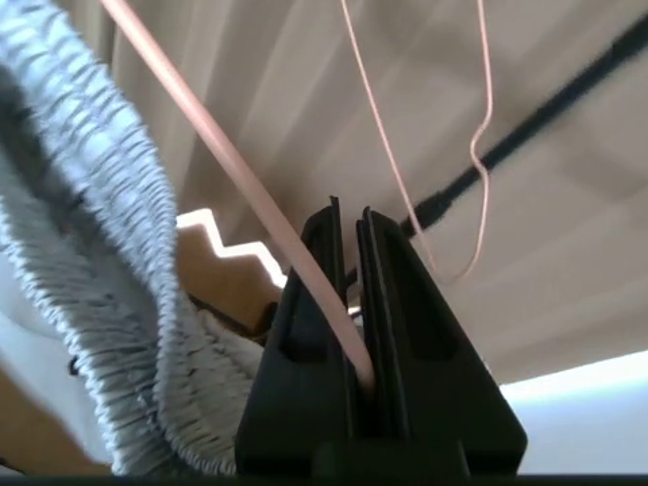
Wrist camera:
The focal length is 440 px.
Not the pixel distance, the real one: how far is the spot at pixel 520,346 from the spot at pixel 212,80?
103.8 cm

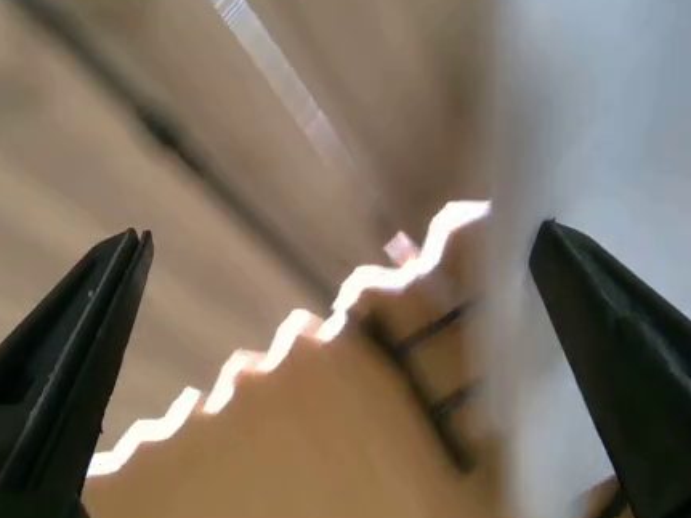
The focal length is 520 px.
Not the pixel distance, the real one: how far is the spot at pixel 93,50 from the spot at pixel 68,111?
9.3 cm

